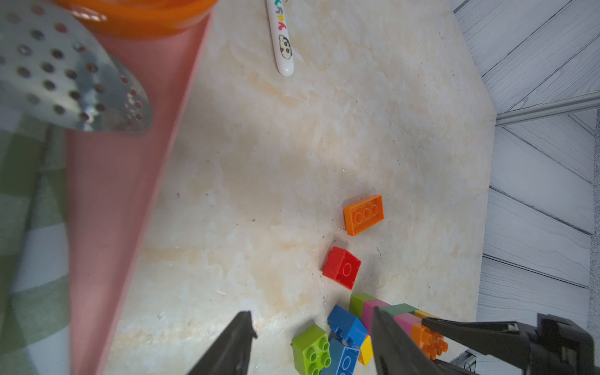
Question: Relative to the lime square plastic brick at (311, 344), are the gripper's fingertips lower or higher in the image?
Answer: higher

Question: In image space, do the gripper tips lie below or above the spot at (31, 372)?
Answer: above

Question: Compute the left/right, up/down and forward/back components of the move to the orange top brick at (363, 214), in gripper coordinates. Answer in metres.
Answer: 0.067 to the right, then 0.040 down, then 0.153 forward

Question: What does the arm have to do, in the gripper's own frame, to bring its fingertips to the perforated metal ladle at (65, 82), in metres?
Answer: 0.082 to the left, then 0.089 up, then 0.018 forward

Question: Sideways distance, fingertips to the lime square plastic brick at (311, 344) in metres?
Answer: 0.004 to the right

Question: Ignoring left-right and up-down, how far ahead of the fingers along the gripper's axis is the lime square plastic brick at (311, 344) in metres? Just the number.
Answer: 0.057

